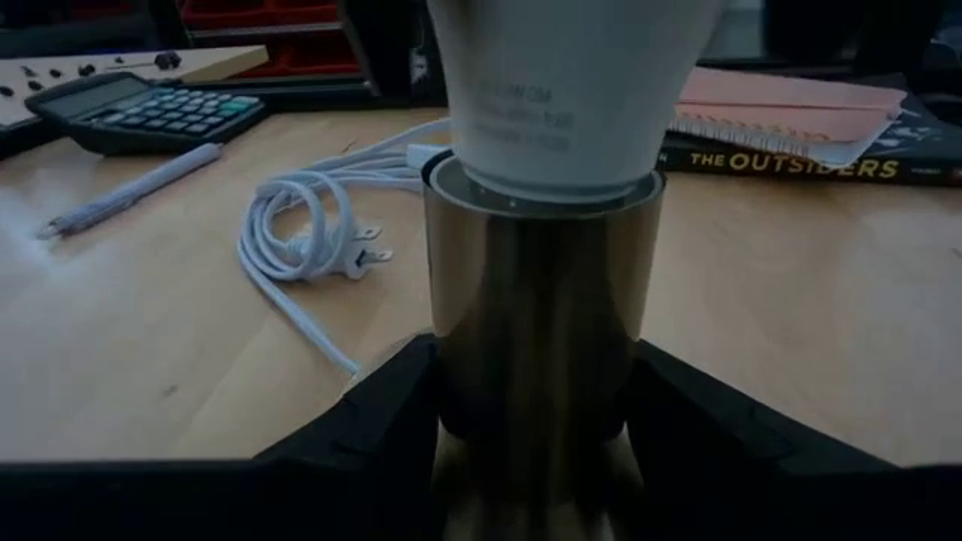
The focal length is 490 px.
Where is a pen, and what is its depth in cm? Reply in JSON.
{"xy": [128, 191], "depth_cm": 29.4}
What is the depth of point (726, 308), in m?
0.179
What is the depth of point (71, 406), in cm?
15.8
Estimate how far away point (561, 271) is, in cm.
6.9
